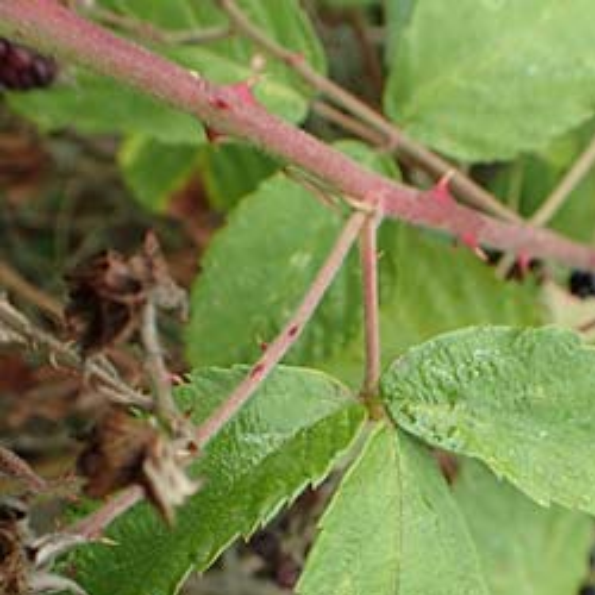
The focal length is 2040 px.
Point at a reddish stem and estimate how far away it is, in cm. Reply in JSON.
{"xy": [246, 384], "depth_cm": 27.5}
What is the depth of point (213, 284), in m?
0.386
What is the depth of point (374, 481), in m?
0.291
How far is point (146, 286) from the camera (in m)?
0.250
